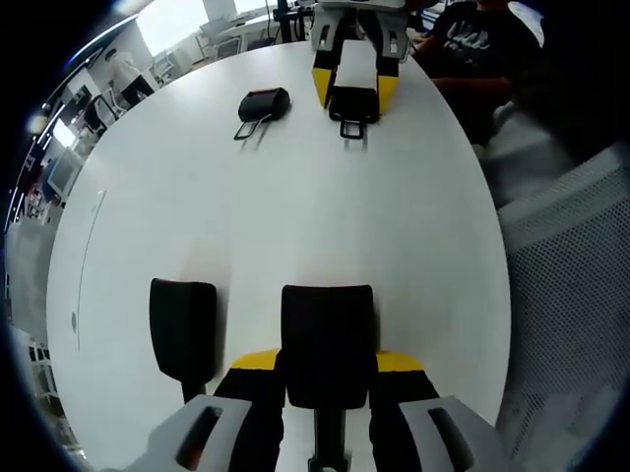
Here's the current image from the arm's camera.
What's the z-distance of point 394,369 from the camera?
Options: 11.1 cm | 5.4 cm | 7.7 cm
7.7 cm
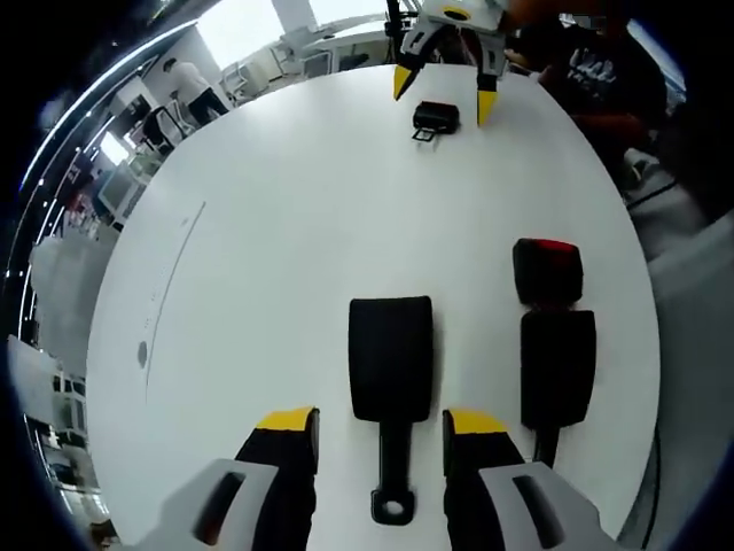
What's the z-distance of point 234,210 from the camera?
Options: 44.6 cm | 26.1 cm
26.1 cm
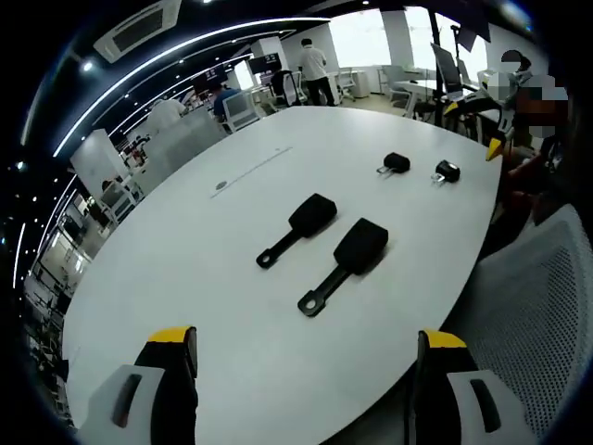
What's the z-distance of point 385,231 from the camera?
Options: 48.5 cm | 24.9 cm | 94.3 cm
24.9 cm
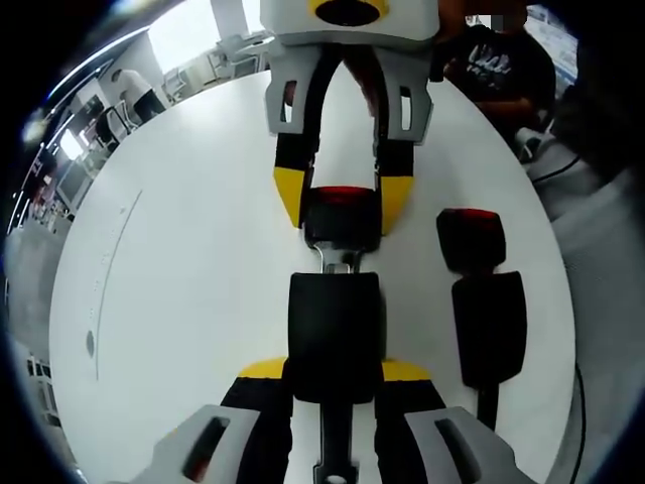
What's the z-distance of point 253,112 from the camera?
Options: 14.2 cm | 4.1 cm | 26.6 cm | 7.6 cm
26.6 cm
